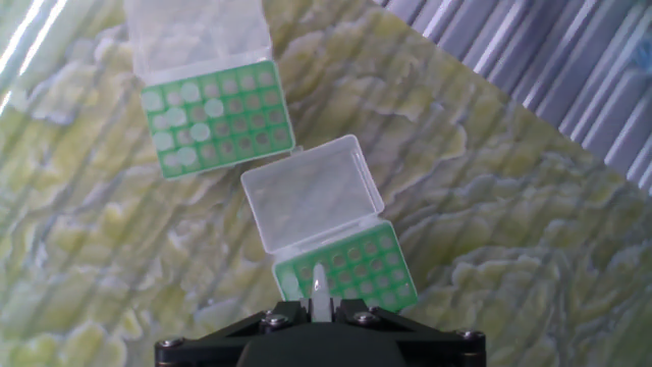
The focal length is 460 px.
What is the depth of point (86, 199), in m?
0.539
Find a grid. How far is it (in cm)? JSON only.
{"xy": [218, 118], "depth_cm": 41.6}
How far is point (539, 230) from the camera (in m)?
0.607
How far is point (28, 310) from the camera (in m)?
0.541
